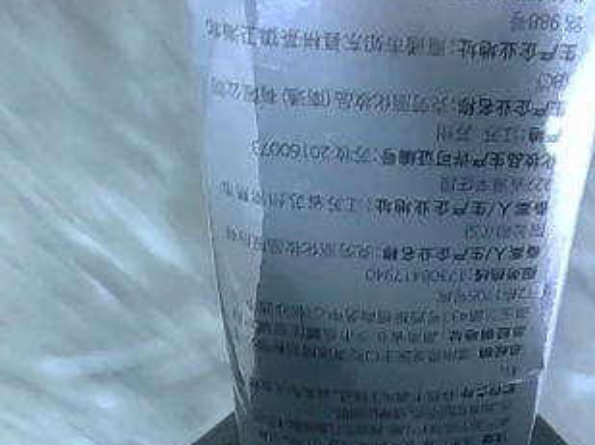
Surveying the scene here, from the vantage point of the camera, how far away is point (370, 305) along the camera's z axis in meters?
0.092

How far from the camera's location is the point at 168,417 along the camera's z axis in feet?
0.506

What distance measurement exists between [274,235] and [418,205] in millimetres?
17

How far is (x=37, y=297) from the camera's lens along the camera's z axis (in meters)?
0.140

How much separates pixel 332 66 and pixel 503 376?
4.6cm

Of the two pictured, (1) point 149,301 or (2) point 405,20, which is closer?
(2) point 405,20

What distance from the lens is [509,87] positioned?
0.266ft

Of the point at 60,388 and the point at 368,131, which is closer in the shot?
the point at 368,131

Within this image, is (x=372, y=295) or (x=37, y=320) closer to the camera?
(x=372, y=295)

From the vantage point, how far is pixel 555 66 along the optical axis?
0.264 feet

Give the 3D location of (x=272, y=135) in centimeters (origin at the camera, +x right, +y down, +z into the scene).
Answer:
(-0.2, -0.9, 8.6)

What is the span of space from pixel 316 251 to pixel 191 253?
51 millimetres

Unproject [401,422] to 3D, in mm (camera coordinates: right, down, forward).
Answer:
(14, 27, 99)

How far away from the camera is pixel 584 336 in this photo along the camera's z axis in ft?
0.488

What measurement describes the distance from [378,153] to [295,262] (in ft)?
0.055

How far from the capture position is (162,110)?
0.125m

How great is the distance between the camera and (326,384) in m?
0.097

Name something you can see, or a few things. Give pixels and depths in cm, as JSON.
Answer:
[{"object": "flat silver packet", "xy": [386, 166], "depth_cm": 8.5}]
